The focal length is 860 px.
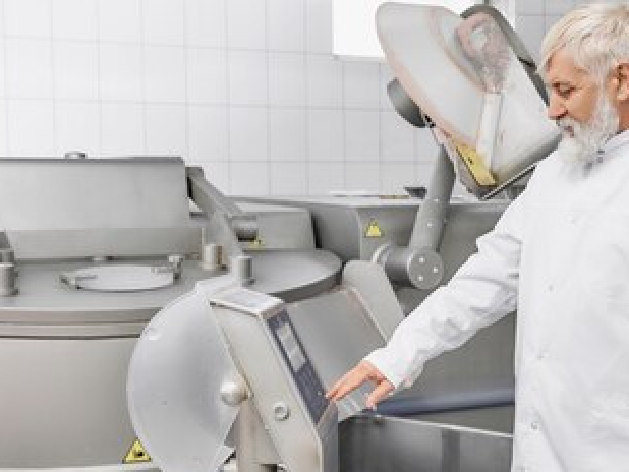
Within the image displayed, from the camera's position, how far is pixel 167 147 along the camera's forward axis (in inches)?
149

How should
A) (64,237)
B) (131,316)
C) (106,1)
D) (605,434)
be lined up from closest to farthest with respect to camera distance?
(605,434)
(131,316)
(64,237)
(106,1)

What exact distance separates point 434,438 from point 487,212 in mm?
822

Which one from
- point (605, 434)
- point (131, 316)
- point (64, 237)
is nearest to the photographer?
point (605, 434)

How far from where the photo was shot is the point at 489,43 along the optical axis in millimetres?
1970

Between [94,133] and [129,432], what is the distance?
87.2 inches

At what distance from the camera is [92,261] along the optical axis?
2.10 meters

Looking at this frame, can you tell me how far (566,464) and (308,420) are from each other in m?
0.42

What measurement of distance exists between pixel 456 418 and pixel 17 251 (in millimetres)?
1236

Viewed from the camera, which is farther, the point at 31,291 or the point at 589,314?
the point at 31,291

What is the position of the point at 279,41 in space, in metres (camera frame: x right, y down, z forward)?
(-0.16, -0.89, 3.97)

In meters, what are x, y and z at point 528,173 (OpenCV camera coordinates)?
(0.50, -0.15, 2.05)

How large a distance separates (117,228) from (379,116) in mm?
2280

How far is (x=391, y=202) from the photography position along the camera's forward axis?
243cm

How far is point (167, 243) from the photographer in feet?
7.20

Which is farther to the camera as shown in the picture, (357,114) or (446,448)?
(357,114)

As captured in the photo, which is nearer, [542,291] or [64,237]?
[542,291]

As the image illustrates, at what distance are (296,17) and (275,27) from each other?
115mm

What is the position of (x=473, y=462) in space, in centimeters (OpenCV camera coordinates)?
(33, 48, 181)

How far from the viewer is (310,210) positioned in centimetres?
257

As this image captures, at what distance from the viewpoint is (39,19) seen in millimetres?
3566

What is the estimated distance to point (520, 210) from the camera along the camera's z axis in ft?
5.03

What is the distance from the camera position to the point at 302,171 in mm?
4050
